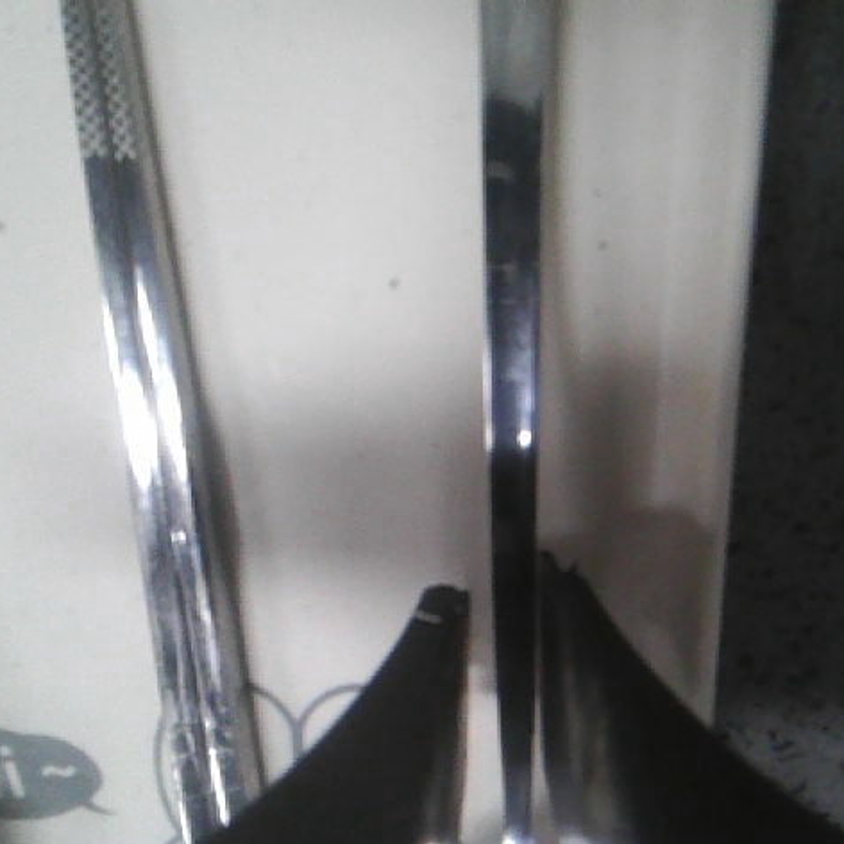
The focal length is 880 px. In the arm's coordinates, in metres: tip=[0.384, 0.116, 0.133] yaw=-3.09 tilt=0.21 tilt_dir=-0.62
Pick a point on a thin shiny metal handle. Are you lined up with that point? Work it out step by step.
Thin shiny metal handle: pixel (208, 742)
Going straight down, the gripper lands at: (525, 613)
Error right in the picture ≈ -0.052 m
Error up in the picture ≈ -0.027 m
Picture right, in the arm's axes = (cos(yaw), sin(yaw)) = (cos(-3.09), sin(-3.09)) = (-0.999, -0.052)
Picture up, in the arm's axes = (-sin(yaw), cos(yaw)) = (0.052, -0.999)
Move = error right × picture right + error up × picture up = -0.052 × (-0.999, -0.052) + (-0.027) × (0.052, -0.999) = (0.051, 0.030) m
Goal = tip + move = (0.384, 0.116) + (0.051, 0.030) = (0.435, 0.146) m
Length of the move = √(0.051² + 0.030²) = 0.059 m
Lined up (within 0.02 m)? 0.059 ≥ 0.02, so no
